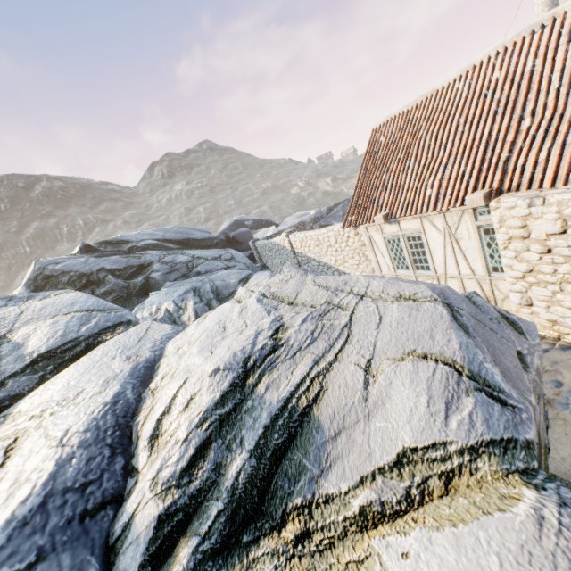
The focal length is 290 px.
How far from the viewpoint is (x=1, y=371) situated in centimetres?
638

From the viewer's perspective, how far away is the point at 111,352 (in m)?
6.09

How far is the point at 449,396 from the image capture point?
2512 mm

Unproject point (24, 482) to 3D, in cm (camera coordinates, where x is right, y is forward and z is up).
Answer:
(-288, 315, -217)

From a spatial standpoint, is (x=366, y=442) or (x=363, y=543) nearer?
(x=363, y=543)

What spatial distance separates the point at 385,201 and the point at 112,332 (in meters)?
8.95

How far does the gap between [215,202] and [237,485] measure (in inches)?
3178

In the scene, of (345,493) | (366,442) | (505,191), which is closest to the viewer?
(345,493)

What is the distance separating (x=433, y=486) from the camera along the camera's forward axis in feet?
7.20

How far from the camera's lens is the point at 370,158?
10781mm

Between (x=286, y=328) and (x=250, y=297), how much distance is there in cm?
145

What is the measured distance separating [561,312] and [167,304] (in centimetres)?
1153

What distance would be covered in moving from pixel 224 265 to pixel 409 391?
1552 cm

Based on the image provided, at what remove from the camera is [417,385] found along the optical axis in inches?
108

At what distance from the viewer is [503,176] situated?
606cm

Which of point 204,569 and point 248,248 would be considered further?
point 248,248

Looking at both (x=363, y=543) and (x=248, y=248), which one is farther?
(x=248, y=248)

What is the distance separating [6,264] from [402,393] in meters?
87.8

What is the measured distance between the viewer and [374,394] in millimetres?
2904

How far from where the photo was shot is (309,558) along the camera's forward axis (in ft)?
7.36

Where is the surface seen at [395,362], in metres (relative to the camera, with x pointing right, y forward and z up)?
(1.18, 3.05, -0.82)

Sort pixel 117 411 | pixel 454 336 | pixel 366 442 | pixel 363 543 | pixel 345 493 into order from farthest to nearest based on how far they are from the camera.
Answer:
pixel 117 411 > pixel 454 336 > pixel 366 442 > pixel 345 493 > pixel 363 543

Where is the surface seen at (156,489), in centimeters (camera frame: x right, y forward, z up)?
(-129, 285, -204)
